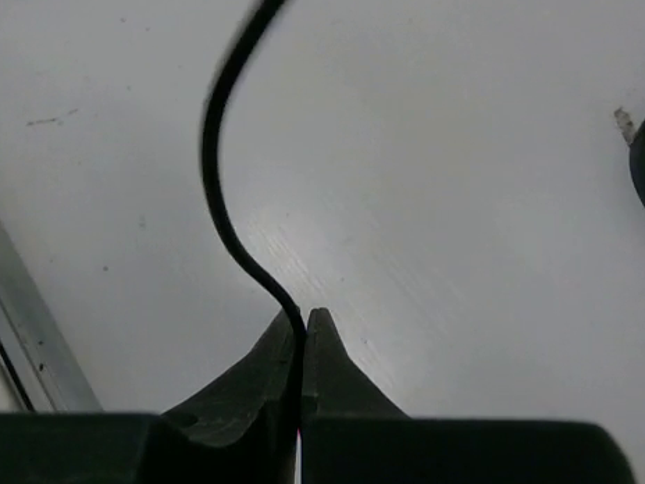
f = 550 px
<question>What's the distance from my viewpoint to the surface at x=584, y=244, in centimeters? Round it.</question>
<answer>34 cm</answer>
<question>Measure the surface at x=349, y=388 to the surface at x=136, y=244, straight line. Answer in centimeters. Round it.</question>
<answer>31 cm</answer>
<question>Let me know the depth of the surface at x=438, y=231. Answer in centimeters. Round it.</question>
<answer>35 cm</answer>
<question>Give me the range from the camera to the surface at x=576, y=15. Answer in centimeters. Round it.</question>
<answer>41 cm</answer>
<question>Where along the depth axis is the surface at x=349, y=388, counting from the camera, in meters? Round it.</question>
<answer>0.09 m</answer>
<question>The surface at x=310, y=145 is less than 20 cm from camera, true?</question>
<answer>no</answer>
